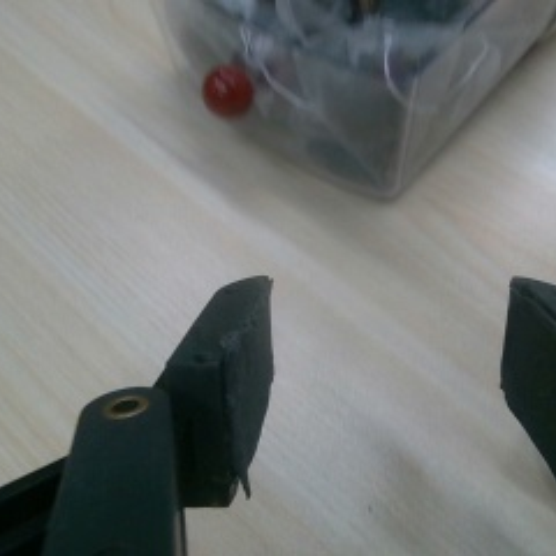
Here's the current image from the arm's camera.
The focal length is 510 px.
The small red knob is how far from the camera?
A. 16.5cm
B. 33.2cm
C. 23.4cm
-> A.
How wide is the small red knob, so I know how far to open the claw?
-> 1.7cm
